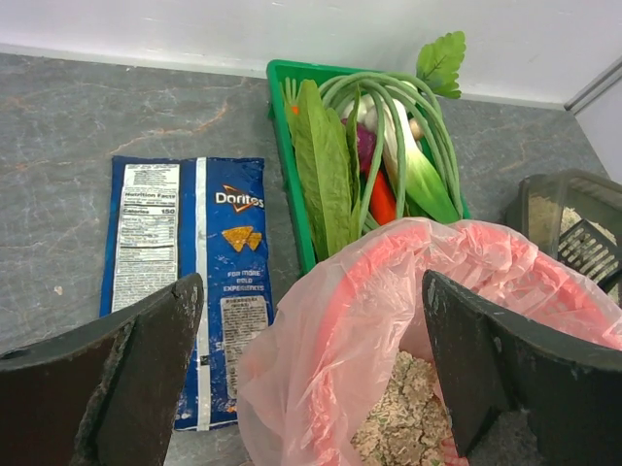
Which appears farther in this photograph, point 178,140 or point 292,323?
point 178,140

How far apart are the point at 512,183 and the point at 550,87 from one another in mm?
308

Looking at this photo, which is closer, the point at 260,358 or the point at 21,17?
the point at 260,358

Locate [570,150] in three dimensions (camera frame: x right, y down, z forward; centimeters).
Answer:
(52.0, -17.0, 77.2)

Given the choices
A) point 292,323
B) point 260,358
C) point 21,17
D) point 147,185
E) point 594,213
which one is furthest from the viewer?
point 594,213

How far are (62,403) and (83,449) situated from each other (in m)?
0.015

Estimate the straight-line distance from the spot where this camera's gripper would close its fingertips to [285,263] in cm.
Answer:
32.7

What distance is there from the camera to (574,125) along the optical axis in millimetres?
818

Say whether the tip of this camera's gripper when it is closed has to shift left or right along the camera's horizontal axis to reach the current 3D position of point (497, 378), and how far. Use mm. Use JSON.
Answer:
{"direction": "right", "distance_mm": 44}

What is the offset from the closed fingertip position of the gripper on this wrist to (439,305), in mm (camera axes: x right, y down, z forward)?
(44, 5, -21)

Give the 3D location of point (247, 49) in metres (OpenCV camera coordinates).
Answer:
(-0.108, -0.284, 0.584)

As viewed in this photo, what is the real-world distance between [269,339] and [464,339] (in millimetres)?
212

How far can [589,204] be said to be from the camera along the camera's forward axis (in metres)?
0.629

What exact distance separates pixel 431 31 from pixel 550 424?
0.681 metres

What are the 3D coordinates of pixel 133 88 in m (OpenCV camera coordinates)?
(-0.253, -0.200, 0.521)

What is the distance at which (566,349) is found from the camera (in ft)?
0.246

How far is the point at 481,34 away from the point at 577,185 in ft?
0.988

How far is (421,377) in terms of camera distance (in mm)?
424

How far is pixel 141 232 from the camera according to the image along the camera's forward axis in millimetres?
412

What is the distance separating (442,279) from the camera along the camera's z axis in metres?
0.133

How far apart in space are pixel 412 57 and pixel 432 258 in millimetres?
510

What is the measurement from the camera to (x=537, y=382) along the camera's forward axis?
7.2 centimetres

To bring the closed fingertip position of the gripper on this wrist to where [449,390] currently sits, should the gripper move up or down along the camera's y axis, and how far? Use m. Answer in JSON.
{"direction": "down", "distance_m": 0.030}

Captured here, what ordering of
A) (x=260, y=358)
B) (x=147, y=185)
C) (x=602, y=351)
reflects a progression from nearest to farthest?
(x=602, y=351)
(x=260, y=358)
(x=147, y=185)

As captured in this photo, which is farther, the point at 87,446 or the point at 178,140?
the point at 178,140

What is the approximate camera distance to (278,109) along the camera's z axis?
50.2 centimetres

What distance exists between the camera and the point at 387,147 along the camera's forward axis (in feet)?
1.702
